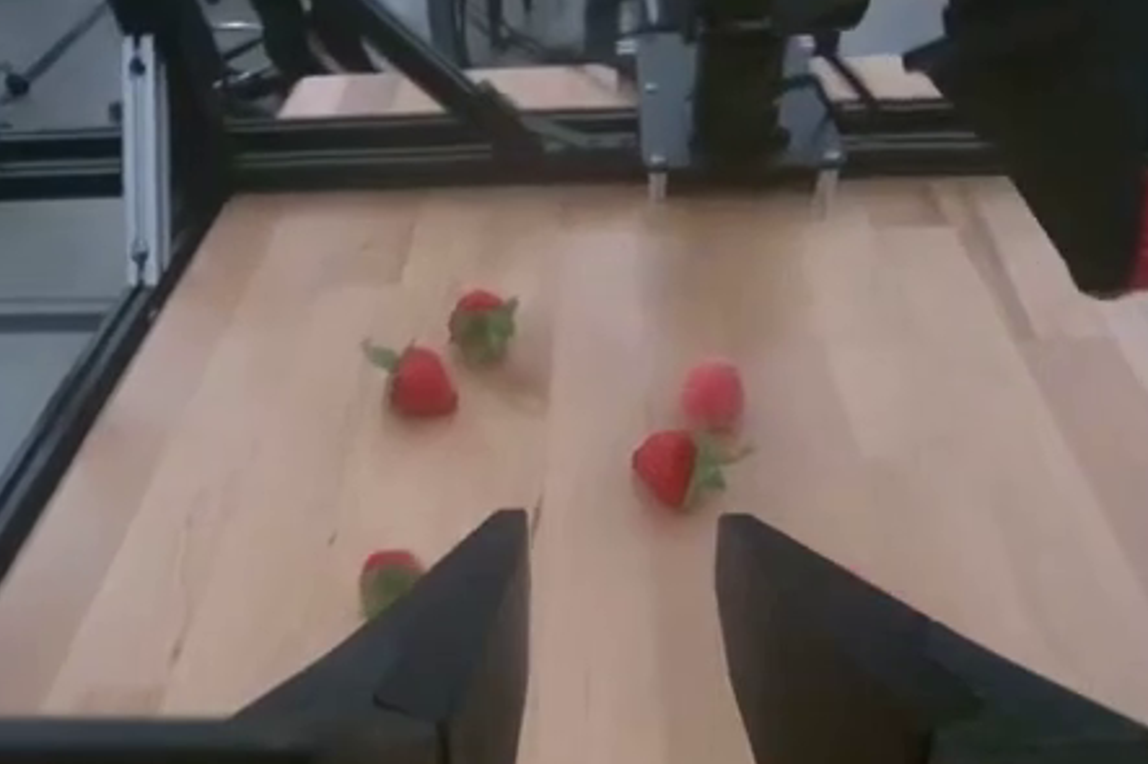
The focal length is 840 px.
1. Can I get the width of the strawberry @ <483, 314>? Give it in centimeters. Reply in plain English.
The real-world width of the strawberry @ <483, 314> is close to 3.3 centimetres.
